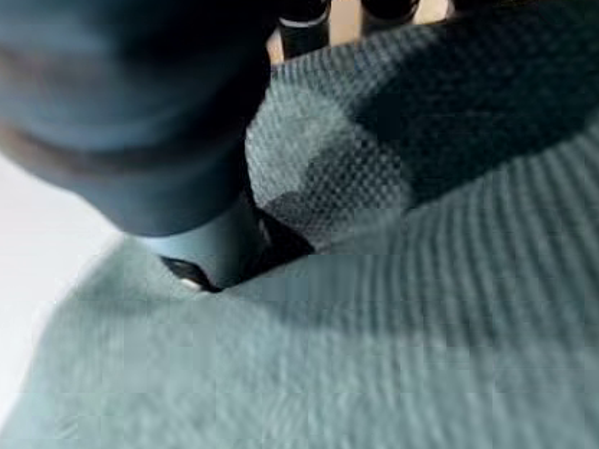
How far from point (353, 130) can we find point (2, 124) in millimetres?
64

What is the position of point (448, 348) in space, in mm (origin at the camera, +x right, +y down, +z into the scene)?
(23, 19, 72)

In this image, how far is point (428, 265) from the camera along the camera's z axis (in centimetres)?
8.0

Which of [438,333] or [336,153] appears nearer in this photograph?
[438,333]

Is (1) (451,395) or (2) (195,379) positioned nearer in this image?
(1) (451,395)

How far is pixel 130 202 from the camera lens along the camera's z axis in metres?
0.07

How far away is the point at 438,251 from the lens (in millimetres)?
80

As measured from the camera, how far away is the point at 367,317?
0.08 meters

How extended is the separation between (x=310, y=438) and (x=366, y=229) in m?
0.04

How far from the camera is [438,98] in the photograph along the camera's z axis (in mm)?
91

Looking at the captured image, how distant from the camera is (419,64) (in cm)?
9.2

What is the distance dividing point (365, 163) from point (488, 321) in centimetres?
4.1

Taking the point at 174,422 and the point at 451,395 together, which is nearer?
the point at 451,395

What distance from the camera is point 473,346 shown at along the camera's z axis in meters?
0.07

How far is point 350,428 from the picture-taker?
75 mm

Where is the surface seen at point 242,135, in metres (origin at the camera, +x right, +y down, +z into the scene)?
(-0.009, -0.014, 0.072)

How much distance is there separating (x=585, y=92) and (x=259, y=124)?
0.07 metres

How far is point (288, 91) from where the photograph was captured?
0.346 ft

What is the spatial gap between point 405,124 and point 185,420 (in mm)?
75

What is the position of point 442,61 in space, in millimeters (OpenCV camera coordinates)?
(29, -33, 91)

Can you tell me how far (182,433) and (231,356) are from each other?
0.02 m
